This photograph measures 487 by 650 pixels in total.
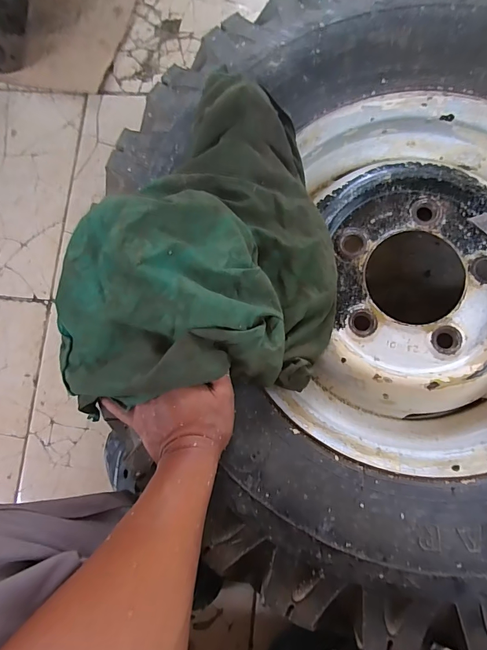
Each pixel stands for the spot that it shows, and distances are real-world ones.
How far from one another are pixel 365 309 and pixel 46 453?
1.795ft

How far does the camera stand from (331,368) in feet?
1.374

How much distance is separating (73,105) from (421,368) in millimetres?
753

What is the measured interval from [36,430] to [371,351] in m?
0.545

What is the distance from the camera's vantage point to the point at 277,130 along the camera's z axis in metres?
0.410

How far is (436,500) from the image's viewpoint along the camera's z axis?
0.357m

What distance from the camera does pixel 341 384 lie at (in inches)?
16.70

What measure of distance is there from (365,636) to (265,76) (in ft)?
1.966

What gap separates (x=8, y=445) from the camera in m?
0.596

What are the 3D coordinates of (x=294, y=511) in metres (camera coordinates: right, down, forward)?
(0.050, 0.184, 0.351)

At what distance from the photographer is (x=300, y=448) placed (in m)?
0.380

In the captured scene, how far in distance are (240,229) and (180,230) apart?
0.060 m

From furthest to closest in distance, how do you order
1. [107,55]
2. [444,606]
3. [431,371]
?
1. [107,55]
2. [431,371]
3. [444,606]

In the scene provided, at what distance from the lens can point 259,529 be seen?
0.354m

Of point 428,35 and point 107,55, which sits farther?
point 107,55

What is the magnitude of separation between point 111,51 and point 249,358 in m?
0.703

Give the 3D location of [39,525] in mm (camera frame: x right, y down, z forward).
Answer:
(-133, 131, 233)

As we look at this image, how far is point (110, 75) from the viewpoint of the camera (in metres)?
0.695

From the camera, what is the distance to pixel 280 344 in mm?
358

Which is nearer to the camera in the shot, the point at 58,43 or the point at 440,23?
the point at 440,23

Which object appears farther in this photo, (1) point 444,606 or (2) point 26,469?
(2) point 26,469

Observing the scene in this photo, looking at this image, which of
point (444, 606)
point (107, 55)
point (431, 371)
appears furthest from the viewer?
point (107, 55)

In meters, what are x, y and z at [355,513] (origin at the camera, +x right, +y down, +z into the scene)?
(0.111, 0.186, 0.350)
